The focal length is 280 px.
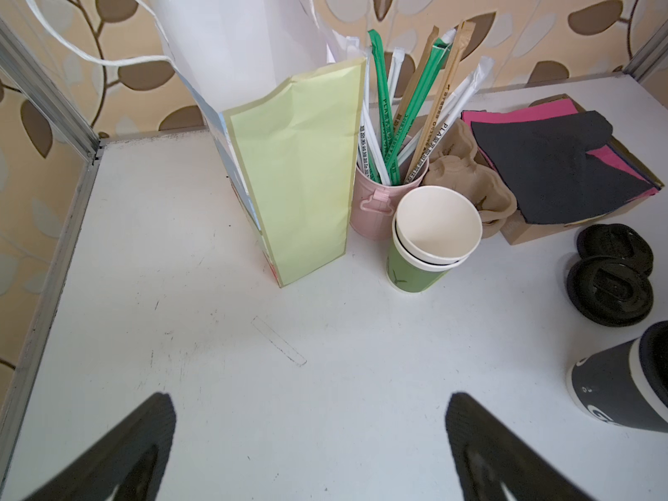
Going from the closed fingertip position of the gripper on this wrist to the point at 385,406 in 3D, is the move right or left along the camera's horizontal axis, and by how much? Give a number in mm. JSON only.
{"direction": "right", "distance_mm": 68}

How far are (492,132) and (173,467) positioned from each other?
0.618 meters

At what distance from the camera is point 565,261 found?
43.6 centimetres

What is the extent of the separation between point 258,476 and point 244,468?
1.8 centimetres

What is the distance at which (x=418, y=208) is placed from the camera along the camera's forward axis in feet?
1.072

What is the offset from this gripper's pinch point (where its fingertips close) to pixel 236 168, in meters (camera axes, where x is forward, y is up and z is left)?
(0.114, 0.109, 0.067)

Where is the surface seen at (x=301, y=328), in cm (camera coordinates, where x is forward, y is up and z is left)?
(37.3, -9.8, 4.5)

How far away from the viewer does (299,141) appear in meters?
0.219

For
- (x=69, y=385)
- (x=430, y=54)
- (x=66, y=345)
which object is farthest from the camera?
(x=66, y=345)

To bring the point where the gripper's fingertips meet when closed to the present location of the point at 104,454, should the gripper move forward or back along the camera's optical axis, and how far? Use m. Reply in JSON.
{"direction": "back", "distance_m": 0.031}

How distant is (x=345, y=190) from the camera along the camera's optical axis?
0.983 ft

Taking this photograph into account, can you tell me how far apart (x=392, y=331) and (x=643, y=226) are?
1.401 ft

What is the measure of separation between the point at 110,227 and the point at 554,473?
56.7 cm

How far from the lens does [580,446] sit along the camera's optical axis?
32.9 centimetres

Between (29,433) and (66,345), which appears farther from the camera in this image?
(66,345)

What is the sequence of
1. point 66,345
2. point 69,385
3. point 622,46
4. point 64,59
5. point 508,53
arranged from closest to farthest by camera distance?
point 69,385 < point 66,345 < point 64,59 < point 508,53 < point 622,46

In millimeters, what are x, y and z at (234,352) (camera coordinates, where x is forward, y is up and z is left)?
(356, -125, 131)

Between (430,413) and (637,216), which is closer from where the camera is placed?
(430,413)

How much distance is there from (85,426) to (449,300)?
1.584ft

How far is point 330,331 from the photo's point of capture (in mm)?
374

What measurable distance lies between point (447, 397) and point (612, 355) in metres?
0.163

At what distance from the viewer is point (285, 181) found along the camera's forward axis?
0.241m

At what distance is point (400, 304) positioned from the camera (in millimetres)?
394

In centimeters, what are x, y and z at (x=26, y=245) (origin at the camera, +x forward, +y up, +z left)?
(40.7, 0.7, 49.3)

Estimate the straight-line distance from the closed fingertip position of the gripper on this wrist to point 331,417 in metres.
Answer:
0.270

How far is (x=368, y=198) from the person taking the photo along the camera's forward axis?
365 millimetres

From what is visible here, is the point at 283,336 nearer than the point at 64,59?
Yes
